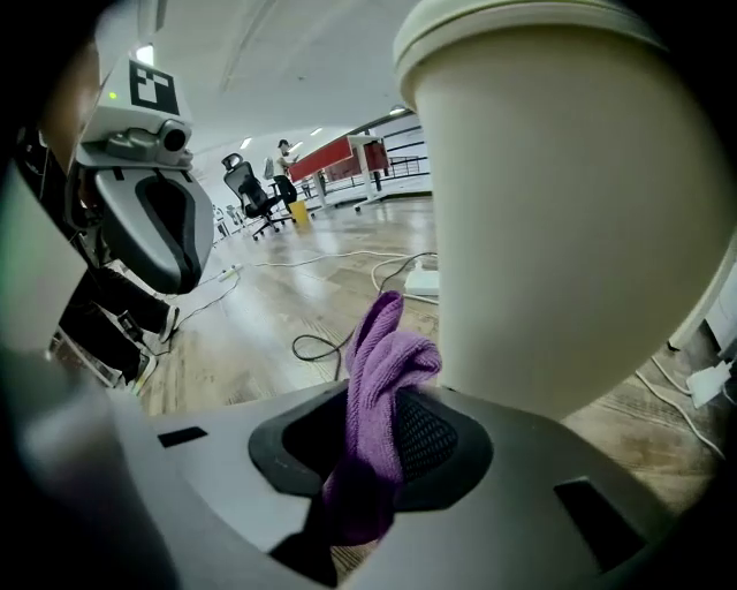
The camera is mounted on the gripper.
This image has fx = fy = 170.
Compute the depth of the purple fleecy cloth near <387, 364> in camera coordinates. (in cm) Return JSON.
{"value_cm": 9}

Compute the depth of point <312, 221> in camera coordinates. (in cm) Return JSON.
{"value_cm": 197}

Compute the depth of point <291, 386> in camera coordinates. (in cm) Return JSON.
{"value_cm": 34}

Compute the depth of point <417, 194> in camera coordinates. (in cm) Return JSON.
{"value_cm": 182}

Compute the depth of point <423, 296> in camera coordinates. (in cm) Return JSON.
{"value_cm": 47}

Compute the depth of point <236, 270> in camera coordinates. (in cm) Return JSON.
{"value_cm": 118}

